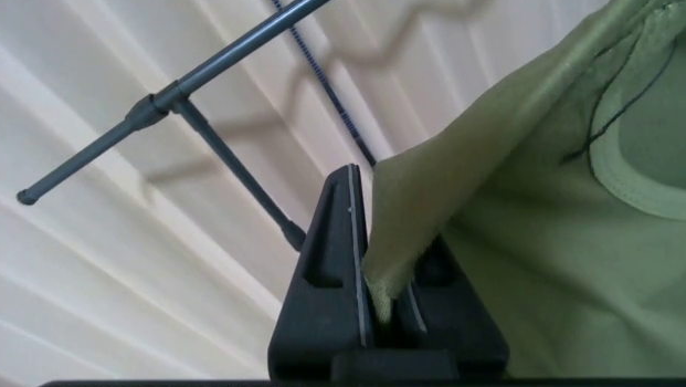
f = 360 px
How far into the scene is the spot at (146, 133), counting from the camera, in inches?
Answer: Roughly 25.2 in.
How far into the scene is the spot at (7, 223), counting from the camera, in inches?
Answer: Roughly 27.8 in.
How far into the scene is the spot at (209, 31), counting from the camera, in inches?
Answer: Roughly 23.1 in.
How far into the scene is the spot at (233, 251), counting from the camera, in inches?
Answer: Roughly 31.4 in.
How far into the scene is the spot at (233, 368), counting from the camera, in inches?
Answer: Roughly 43.5 in.
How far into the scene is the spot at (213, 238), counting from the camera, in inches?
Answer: Roughly 30.1 in.
